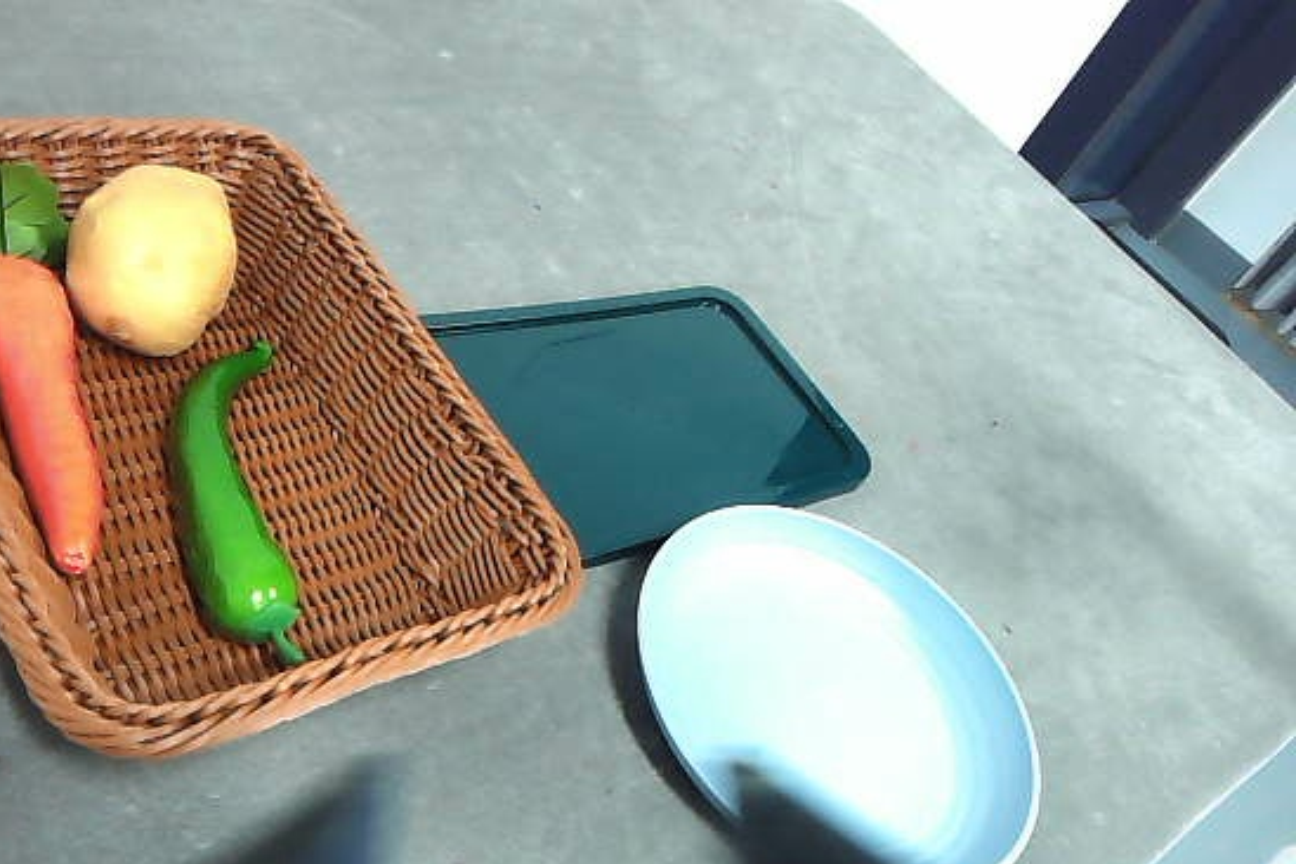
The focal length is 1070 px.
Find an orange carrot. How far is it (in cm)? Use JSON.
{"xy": [29, 397], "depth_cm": 38.8}
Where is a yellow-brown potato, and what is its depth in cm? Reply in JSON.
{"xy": [152, 258], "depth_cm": 42.5}
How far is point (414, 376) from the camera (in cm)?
45.0
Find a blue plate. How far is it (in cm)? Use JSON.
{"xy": [834, 685], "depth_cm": 50.2}
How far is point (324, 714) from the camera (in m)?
0.399
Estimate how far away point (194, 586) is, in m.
0.400
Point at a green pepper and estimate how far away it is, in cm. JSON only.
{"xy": [223, 506], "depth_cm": 38.8}
